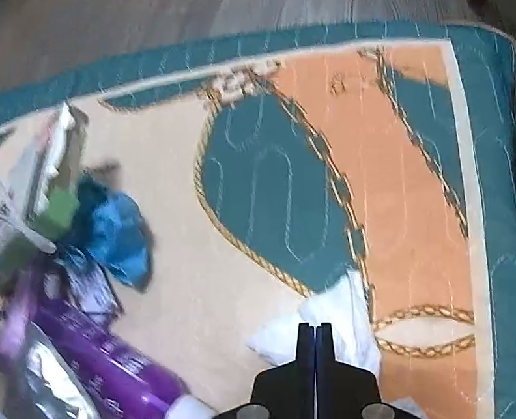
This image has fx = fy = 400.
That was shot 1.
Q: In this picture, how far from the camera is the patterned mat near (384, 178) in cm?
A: approx. 18.2 centimeters
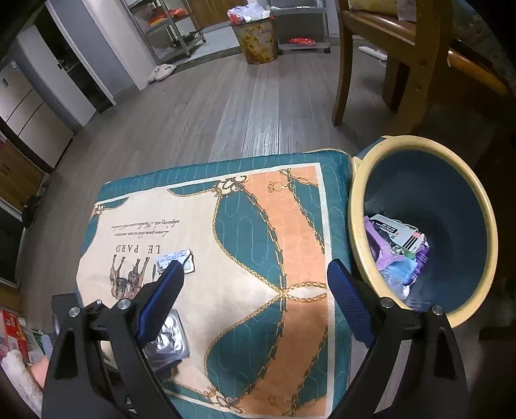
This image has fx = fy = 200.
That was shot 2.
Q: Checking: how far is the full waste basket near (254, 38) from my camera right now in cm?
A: approx. 77.0 centimeters
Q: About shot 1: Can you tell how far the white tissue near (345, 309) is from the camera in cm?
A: approx. 16.3 centimeters
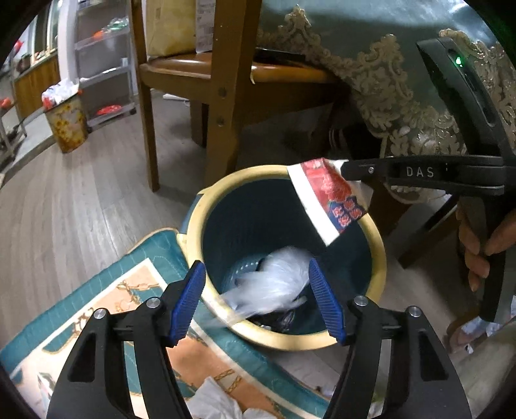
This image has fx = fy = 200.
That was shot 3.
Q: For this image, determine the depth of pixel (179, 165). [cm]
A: approx. 66.9 centimeters
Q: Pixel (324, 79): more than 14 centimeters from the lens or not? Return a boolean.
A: true
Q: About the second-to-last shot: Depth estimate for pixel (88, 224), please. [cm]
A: approx. 33.2 centimeters
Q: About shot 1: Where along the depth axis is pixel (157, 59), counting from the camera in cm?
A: approx. 27.0 centimeters
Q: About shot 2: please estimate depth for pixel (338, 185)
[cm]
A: approx. 23.5 centimeters
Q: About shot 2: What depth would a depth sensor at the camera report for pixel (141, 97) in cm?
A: approx. 120.1 centimeters
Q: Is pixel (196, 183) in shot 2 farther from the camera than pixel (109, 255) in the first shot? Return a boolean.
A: true
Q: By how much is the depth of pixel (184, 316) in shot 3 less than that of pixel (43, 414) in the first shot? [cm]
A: 8.0 centimeters
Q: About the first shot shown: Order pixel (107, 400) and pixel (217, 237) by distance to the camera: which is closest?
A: pixel (107, 400)
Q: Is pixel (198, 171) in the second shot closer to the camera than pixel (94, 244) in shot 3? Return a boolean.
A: true
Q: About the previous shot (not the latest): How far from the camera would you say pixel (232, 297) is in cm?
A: approx. 21.1 centimeters
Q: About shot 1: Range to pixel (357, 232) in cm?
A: approx. 17.7 centimeters
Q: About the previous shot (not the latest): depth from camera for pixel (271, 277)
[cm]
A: approx. 21.1 centimeters
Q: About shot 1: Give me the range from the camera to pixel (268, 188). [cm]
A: approx. 20.1 centimeters
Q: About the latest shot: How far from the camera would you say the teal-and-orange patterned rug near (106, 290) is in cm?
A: approx. 17.1 centimeters
